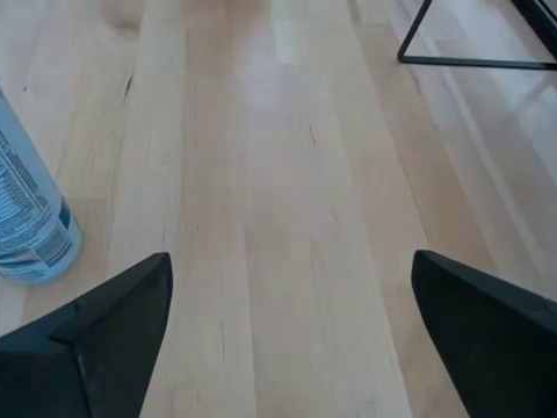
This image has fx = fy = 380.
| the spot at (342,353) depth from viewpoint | 240 millimeters |
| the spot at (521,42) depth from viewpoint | 477 millimeters |
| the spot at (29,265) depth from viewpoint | 208 millimeters |
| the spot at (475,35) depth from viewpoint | 471 millimeters |
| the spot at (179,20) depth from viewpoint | 406 millimeters |
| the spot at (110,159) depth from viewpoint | 293 millimeters |
